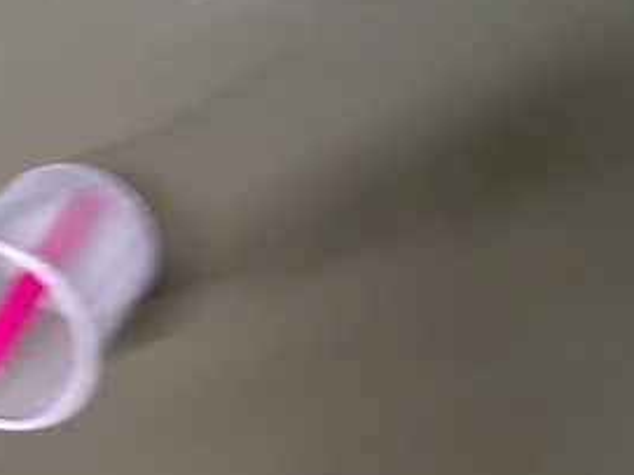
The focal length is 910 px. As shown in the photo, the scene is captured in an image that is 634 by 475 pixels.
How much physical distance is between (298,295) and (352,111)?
0.303 ft

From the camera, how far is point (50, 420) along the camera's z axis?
0.37 meters

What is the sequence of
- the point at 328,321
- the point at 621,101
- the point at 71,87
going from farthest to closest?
the point at 328,321 > the point at 71,87 > the point at 621,101

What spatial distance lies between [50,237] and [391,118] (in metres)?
0.15

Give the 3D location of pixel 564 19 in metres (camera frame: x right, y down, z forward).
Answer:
(0.093, -0.082, 0.367)

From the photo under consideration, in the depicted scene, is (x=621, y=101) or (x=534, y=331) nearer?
(x=621, y=101)

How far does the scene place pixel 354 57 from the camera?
1.255ft

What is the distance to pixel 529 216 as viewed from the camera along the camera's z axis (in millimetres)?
401

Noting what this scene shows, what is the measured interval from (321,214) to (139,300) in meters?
0.10

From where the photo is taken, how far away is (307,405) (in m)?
0.46

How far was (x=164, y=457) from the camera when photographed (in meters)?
0.48

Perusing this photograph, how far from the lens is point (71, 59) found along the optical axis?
1.303 feet

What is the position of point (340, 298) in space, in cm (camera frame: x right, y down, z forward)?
(1.0, 2.9, 42.9)

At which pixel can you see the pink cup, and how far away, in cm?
[106,239], 37.8 cm

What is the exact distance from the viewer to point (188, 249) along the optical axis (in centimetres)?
42.8

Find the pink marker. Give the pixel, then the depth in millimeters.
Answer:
[15,319], 381 millimeters

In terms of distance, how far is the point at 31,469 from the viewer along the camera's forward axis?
0.50 m

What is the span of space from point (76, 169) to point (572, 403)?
0.840 feet

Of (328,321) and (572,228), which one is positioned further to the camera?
(328,321)
